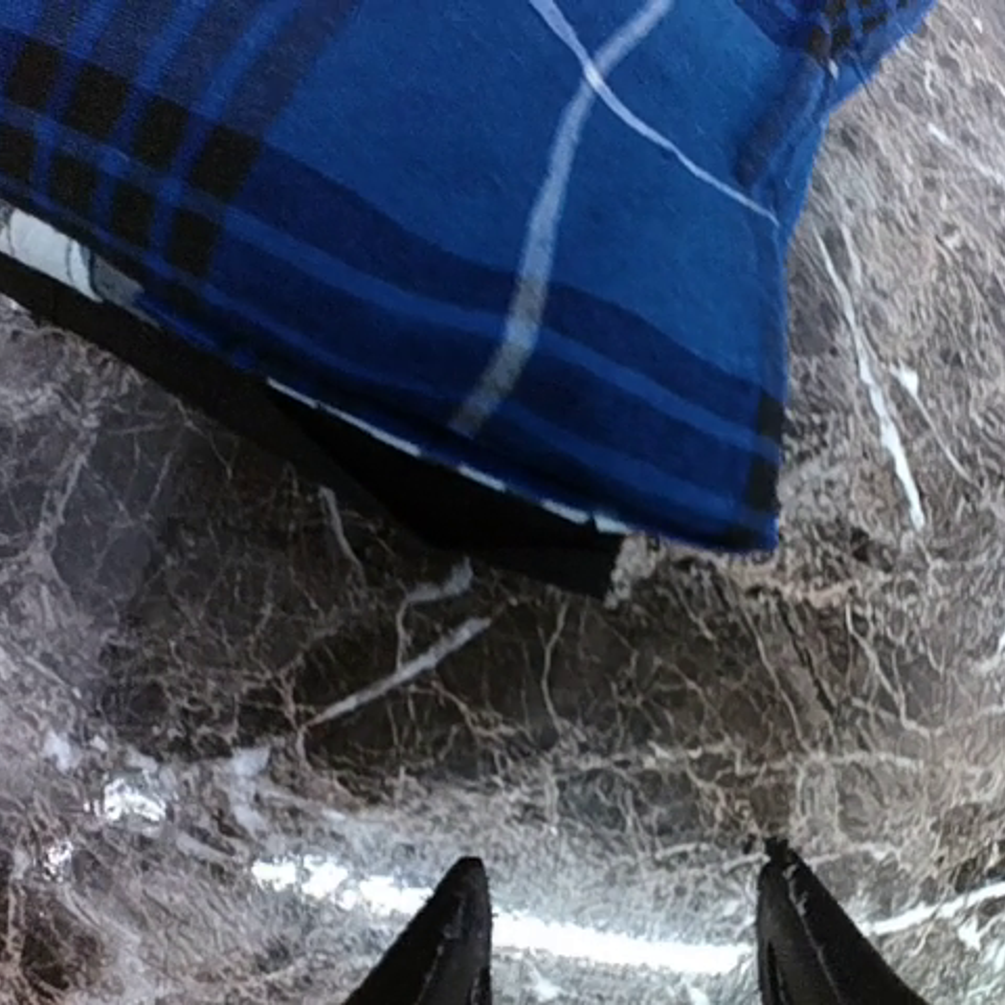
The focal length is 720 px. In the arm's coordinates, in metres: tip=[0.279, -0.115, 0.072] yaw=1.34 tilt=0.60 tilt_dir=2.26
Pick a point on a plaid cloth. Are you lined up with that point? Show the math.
Plaid cloth: pixel (486, 225)
Going straight down, the gripper lands at: (518, 769)
Gap right in the image ≈ -0.021 m
Gap up in the image ≈ 0.088 m
Image right, in the arm's axes = (cos(yaw), sin(yaw)) = (cos(1.34), sin(1.34)) = (0.229, 0.973)
Image up, in the arm's axes = (-sin(yaw), cos(yaw)) = (-0.973, 0.229)
Move = gap right × image right + gap up × image up = -0.021 × (0.229, 0.973) + 0.088 × (-0.973, 0.229) = (-0.090, 0.000) m
New position = tip + move = (0.279, -0.115) + (-0.090, 0.000) = (0.189, -0.115) m
Length of the move = √((-0.090)² + 0.000²) = 0.090 m
Lined up (within 0.02 m)? 0.090 ≥ 0.02, so no
